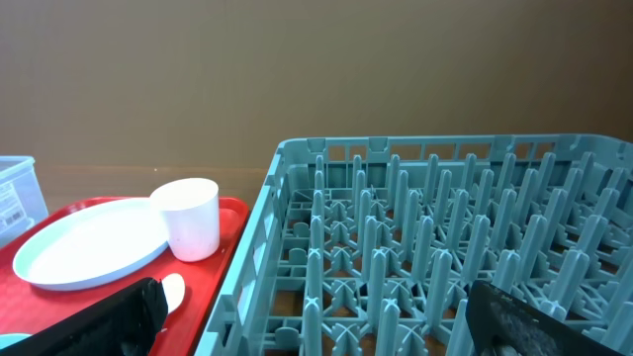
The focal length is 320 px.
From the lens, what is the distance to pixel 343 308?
12.06 inches

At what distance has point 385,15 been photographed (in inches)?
20.43

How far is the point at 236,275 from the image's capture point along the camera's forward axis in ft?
0.74

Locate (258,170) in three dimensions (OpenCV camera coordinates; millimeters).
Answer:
(-108, -13, 636)

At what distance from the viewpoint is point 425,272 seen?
32.6 cm

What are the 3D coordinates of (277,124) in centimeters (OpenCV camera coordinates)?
(-6.8, -10.1, 61.0)

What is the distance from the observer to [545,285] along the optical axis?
30.9 centimetres

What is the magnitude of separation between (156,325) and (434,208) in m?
0.39

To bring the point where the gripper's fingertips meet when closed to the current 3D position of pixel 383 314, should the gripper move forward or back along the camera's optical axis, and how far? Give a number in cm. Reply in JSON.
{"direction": "forward", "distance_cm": 11.9}

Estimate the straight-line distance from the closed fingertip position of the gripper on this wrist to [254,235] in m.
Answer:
0.18

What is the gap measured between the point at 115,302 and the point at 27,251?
44.5 centimetres

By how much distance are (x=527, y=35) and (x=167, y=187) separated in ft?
1.93

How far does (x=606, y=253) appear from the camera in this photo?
1.187ft

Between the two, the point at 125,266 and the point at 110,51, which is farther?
the point at 110,51

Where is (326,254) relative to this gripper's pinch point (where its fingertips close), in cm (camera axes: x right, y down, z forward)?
(1.5, 5.2, 26.5)

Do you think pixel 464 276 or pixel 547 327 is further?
pixel 464 276

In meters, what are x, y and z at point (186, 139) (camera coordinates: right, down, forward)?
(-0.254, -0.075, 0.641)

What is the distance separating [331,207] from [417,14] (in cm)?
34.4

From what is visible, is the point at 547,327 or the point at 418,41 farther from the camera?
the point at 418,41

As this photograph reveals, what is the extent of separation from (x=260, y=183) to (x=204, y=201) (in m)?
0.23

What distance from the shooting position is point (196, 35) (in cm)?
55.8

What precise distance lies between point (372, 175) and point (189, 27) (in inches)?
15.92

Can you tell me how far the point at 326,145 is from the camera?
19.50 inches

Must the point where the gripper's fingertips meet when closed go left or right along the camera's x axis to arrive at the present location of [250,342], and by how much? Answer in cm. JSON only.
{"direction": "left", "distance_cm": 4.7}

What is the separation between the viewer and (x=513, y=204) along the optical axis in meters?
0.36

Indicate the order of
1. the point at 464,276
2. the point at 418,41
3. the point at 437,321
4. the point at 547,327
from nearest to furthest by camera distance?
1. the point at 547,327
2. the point at 437,321
3. the point at 464,276
4. the point at 418,41

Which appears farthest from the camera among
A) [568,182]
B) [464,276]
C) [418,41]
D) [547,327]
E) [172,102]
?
[172,102]
